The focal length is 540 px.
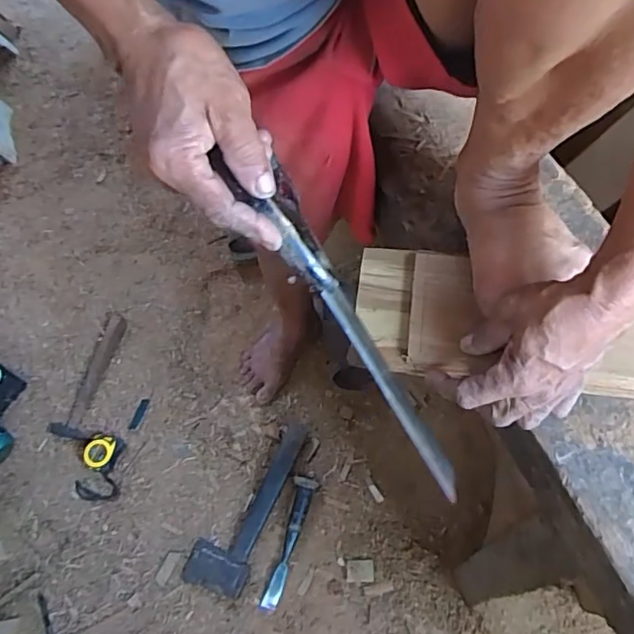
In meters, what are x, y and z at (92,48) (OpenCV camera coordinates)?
(-0.724, -0.864, 1.794)

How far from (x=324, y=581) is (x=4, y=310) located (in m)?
0.936

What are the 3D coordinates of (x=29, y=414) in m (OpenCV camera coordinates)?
(-0.594, 0.202, 1.132)

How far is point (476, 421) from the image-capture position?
3.355 feet

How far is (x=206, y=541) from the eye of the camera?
993 mm

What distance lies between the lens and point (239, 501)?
103.6 cm

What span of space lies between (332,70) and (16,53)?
5.986ft

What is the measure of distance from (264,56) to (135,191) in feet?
3.682

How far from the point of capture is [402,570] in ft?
3.099

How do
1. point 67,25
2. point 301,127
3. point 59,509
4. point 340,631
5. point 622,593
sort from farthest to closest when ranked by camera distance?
point 67,25, point 59,509, point 340,631, point 301,127, point 622,593

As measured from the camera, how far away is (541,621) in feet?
2.726

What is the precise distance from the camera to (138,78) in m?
0.335

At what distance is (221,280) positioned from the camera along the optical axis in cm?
129.2

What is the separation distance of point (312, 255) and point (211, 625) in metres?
0.820

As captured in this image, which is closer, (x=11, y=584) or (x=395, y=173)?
(x=395, y=173)

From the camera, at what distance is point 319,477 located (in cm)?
105.9

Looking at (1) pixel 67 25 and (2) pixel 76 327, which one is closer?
(2) pixel 76 327

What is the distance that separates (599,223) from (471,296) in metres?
0.180

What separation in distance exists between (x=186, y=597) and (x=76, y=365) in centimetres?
53.4

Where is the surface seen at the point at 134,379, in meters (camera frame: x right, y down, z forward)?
(-0.390, 0.134, 1.164)

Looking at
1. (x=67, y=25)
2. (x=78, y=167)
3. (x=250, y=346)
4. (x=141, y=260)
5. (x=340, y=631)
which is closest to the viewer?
(x=340, y=631)

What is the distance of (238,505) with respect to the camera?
1.031 m

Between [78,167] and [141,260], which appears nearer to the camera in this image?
[141,260]
